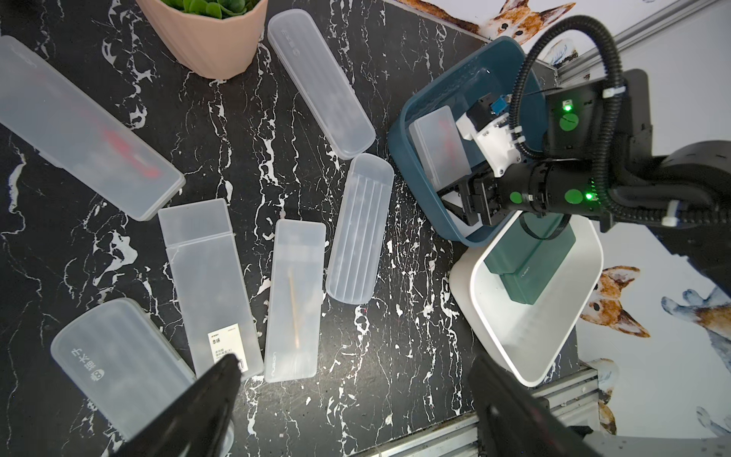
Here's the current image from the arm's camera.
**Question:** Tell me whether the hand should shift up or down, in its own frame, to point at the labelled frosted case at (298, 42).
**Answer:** up

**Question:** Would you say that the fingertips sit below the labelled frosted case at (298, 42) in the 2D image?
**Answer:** yes

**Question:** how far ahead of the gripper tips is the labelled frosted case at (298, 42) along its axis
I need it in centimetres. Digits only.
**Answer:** 38.7

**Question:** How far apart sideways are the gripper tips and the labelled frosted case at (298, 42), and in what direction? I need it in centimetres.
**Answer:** 8.6 to the left

